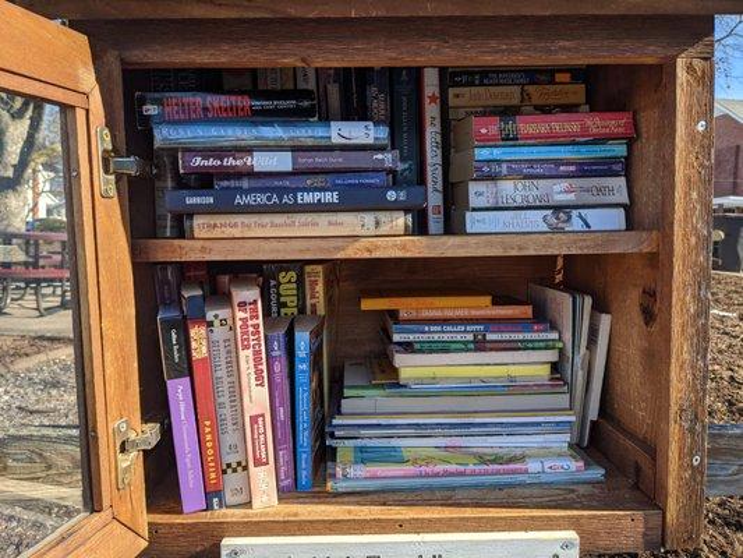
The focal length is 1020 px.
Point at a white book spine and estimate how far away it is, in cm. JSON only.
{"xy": [226, 401], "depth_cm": 94.6}
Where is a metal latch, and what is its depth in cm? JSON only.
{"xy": [131, 447], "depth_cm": 90.3}
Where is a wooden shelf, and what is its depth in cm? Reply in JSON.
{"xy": [396, 247], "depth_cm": 92.4}
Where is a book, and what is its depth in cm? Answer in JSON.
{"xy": [296, 200], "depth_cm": 93.1}
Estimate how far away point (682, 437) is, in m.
0.937
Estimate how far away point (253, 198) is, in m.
0.928
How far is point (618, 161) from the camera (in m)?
1.004
